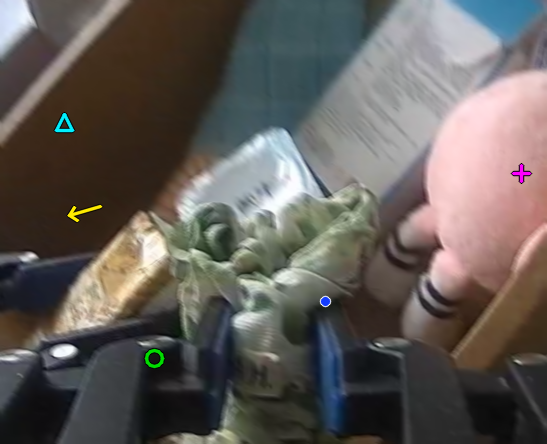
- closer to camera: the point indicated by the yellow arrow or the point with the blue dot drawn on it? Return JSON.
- {"answer": "point with the blue dot drawn on it"}
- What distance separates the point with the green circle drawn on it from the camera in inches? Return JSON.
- {"answer_in": 3.5}
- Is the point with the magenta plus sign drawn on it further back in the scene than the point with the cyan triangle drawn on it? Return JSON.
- {"answer": false}
